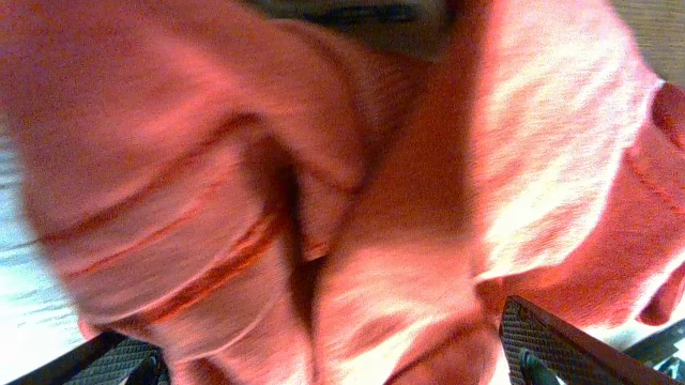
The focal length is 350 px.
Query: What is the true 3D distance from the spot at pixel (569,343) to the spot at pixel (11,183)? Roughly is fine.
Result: 5 inches.
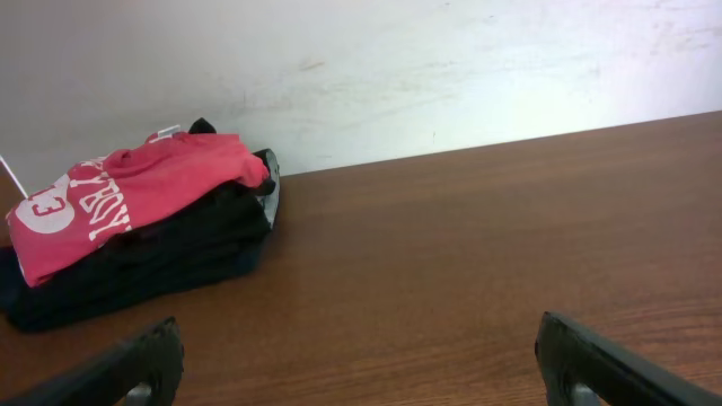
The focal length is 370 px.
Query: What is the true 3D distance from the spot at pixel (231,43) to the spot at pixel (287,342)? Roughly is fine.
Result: 17 inches.
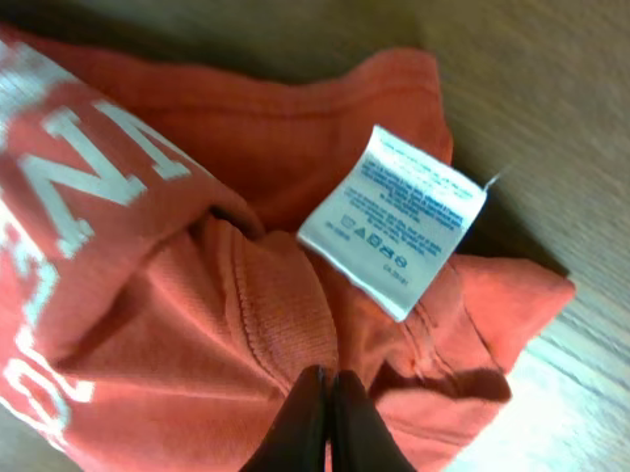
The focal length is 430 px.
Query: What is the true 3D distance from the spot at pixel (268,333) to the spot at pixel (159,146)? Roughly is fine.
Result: 3 inches.
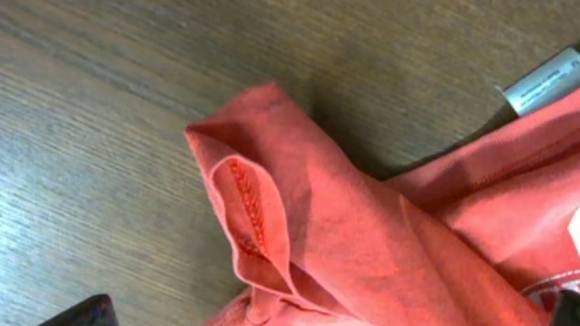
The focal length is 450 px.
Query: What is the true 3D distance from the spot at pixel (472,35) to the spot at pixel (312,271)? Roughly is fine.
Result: 4 inches.
